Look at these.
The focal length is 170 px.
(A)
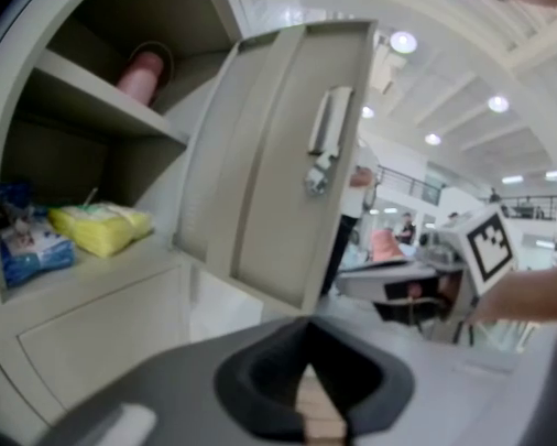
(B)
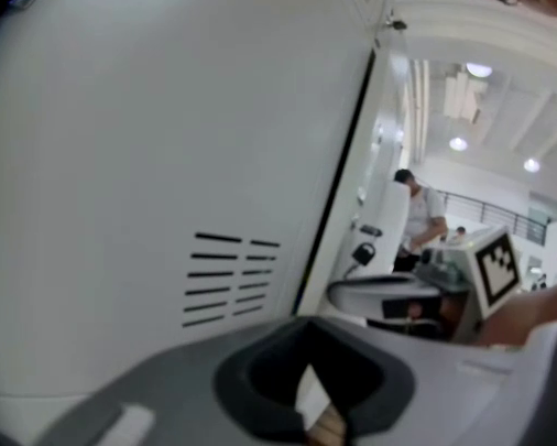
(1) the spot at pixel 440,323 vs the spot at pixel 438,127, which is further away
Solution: spot at pixel 438,127
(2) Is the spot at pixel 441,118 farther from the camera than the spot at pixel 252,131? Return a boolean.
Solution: True
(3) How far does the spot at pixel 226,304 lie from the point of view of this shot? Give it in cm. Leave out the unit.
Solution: 10.7
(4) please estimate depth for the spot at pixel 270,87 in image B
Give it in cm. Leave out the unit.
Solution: 9.0
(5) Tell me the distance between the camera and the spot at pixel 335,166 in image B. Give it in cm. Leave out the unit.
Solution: 16.8
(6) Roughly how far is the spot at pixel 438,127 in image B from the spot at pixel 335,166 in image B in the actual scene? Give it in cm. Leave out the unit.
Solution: 598.4
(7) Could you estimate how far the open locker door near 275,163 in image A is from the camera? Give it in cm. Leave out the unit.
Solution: 18.5
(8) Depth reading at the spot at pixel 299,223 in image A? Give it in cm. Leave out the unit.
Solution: 16.8
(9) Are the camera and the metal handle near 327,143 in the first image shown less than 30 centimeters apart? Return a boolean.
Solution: True
